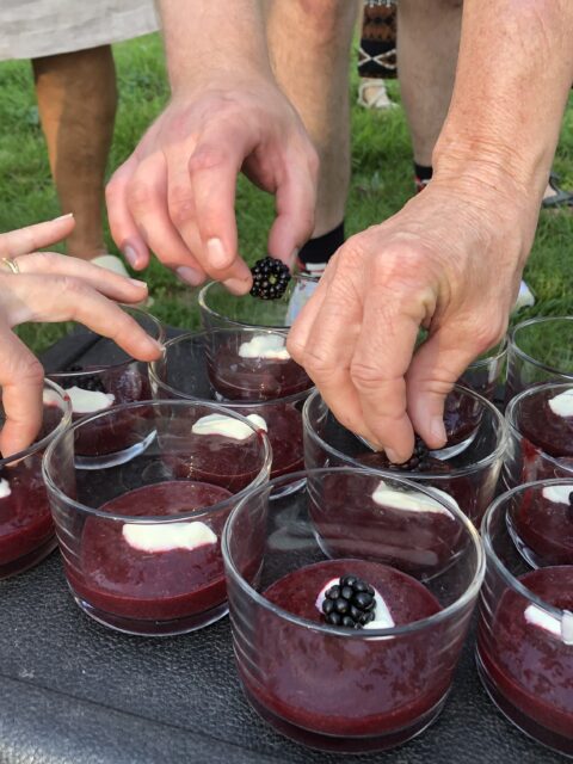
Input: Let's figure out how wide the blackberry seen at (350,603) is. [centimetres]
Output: Approximately 1.9 centimetres.
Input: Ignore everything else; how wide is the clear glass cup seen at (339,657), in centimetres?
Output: Approximately 9.0 centimetres.
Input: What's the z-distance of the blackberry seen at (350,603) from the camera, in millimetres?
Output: Approximately 469 millimetres.
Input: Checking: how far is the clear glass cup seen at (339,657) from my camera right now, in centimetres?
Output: Approximately 43.9 centimetres.
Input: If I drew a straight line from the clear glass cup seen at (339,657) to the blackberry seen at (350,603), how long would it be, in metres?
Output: Approximately 0.033 metres.
